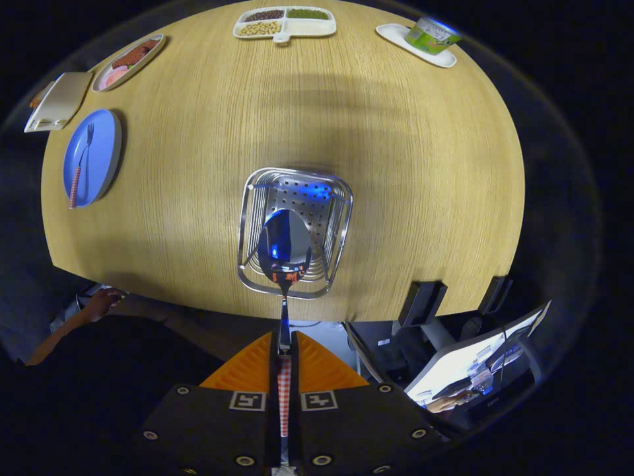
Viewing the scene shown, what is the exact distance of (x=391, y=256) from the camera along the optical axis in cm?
26.7

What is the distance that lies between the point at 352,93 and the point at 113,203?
399mm

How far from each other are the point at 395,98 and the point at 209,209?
29.2 cm

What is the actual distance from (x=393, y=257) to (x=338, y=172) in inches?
5.42

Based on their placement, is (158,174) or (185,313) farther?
(185,313)

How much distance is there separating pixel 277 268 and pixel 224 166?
16.1cm

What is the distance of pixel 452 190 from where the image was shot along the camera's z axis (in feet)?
0.793

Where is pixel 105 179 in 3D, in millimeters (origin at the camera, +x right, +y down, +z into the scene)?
(-306, -109, 193)

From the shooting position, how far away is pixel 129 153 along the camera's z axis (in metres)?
0.210

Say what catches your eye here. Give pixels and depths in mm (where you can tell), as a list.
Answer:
- wire cutlery holder (318, 211)
- fork (81, 165)
- table (418, 185): 241 mm
- blue plate (104, 132)

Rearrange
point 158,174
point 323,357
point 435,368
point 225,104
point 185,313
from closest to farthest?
1. point 323,357
2. point 225,104
3. point 158,174
4. point 185,313
5. point 435,368

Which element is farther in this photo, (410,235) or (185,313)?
(185,313)

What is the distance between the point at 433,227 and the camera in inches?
10.09

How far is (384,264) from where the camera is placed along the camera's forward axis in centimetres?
27.0

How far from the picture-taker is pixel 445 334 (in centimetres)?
54.9

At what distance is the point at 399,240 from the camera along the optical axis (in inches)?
10.28

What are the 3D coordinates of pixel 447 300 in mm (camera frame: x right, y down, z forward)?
(217, 111, 293)

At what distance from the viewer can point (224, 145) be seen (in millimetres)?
220
